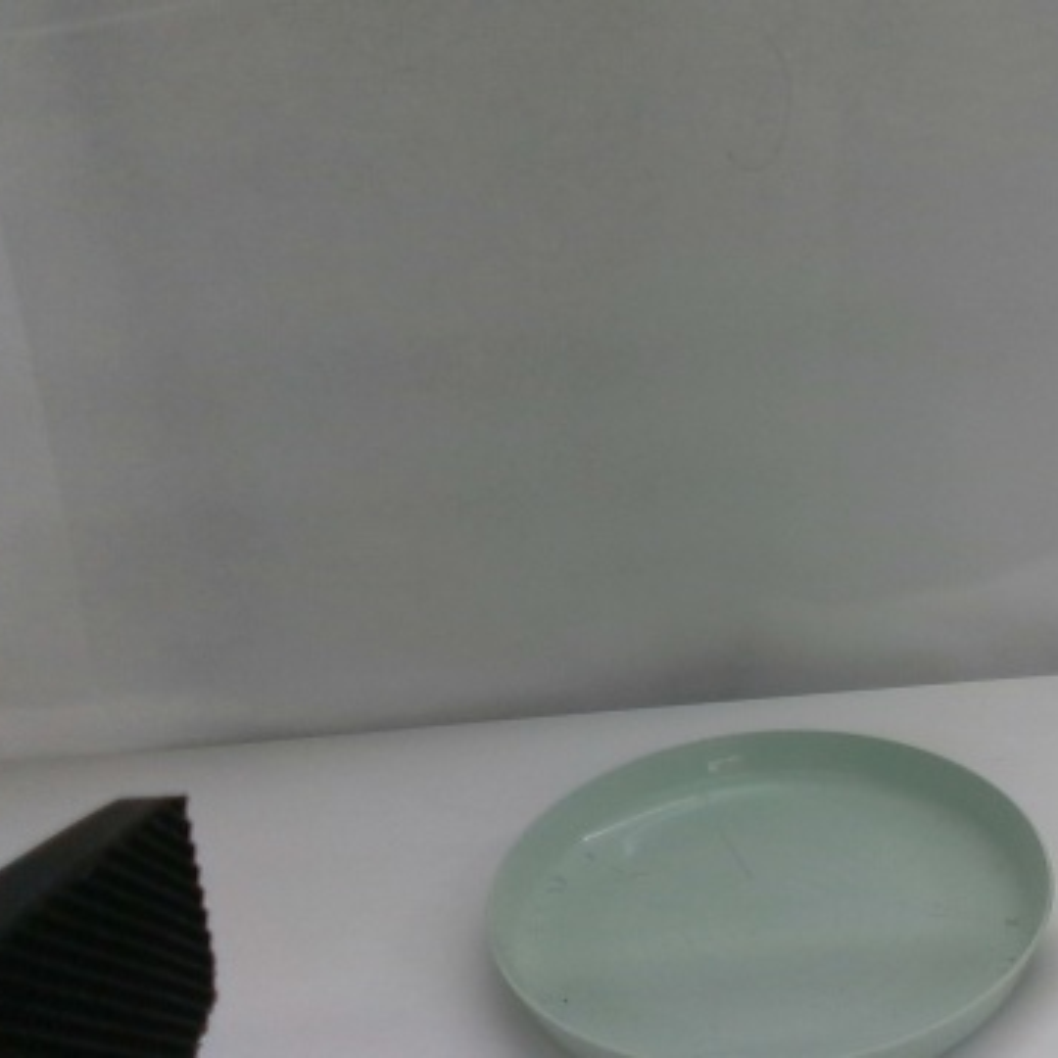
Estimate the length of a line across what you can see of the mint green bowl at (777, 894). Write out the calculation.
Physical span ≈ 18.6 cm
Edge pixels: (492, 894), (1050, 894)
Span in the image = 1050 - 492 = 558 px
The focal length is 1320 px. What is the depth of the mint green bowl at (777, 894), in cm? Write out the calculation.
Distance = focal length * physical span / span in the image = 1320 * 18.6 / 558 = 44.0 cm
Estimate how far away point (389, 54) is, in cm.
52.4
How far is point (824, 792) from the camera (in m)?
0.515
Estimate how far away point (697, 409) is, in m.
0.583
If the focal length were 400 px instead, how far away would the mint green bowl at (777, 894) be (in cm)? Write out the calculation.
Distance = focal length * physical span / span in the image = 400 * 18.6 / 558 = 13.3 cm
